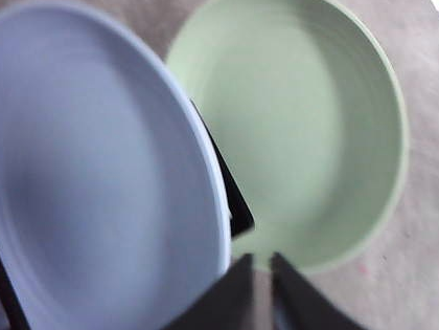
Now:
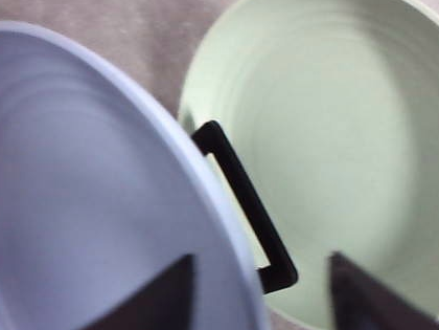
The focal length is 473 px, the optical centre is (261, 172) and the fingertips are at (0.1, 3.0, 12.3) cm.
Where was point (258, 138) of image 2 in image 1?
[223, 117]
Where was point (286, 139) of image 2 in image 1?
[246, 117]
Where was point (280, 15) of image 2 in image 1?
[242, 14]
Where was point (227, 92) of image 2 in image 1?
[198, 77]
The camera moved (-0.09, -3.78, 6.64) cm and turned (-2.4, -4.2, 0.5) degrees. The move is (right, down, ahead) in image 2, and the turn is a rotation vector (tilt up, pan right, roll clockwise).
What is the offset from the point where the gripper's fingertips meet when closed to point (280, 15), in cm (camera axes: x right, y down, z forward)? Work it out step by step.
Same point in image 1: (242, 14)
Lens distortion: small
Without the rotation = (242, 14) rotated by (2.4, 4.2, -0.5) degrees = (275, -8)
Parallax in y = -8 - 15 = -23 px
Pixels from centre = -8 - 172 = -180 px
Depth = (focal length * move down - pixels from centre * move ahead) / parallax = (473 * (-3.78) - (-180) * 6.64) / (-23) = (-1787.94 - (-1195.2)) / (-23) = -592.74 / (-23) = 25.8 cm
Right of the camera = (x - centre x) * depth / focal length = (280 - 261) * 25.8 / 473 = 1.0 cm
Down from the camera = (y - centre y) * depth / focal length = (15 - 172) * 25.8 / 473 = -8.6 cm
From the fingertips = (right, down, depth) - fingertips = (1.0, -8.6, 25.8) - (0.1, 3.0, 12.3) = (0.9, -11.6, 13.5) cm
Is that point where the fingertips would close? no
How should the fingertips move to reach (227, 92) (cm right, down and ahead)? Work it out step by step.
Same point in image 1: (198, 77)
Lens distortion: small
Without the rotation = (198, 77) rotated by (2.4, 4.2, -0.5) degrees = (232, 57)
Parallax in y = 57 - 92 = -35 px
Pixels from centre = 57 - 172 = -115 px
Depth = (focal length * move down - pixels from centre * move ahead) / parallax = (473 * (-3.78) - (-115) * 6.64) / (-35) = (-1787.94 - (-763.6)) / (-35) = -1024.34 / (-35) = 29.3 cm
Right of the camera = (x - centre x) * depth / focal length = (227 - 261) * 29.3 / 473 = -2.1 cm
Down from the camera = (y - centre y) * depth / focal length = (92 - 172) * 29.3 / 473 = -5.0 cm
From the fingertips = (right, down, depth) - fingertips = (-2.1, -5.0, 29.3) - (0.1, 3.0, 12.3) = (-2.2, -8.0, 17.0) cm
Is that point where the fingertips would close? no
